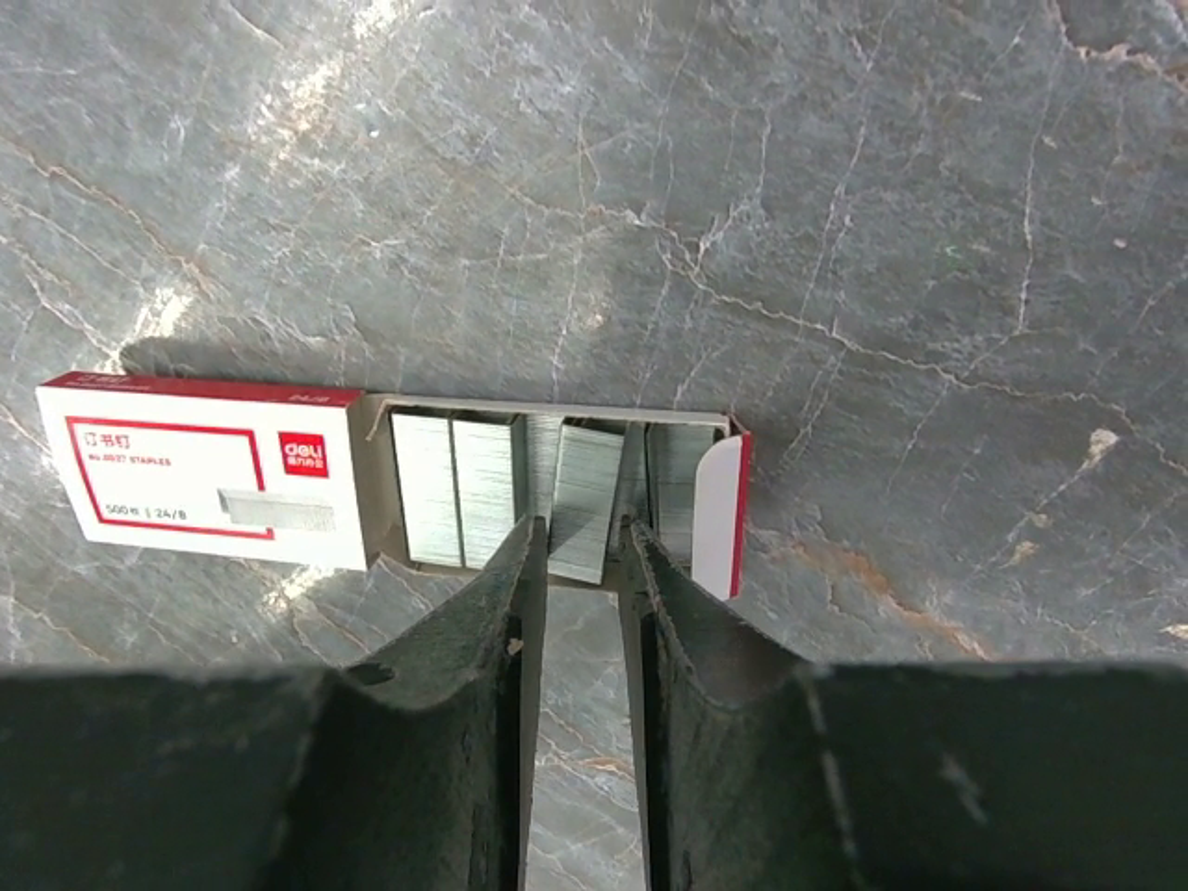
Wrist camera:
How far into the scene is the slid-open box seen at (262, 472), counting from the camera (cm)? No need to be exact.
15 cm
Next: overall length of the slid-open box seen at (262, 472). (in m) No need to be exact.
0.15 m
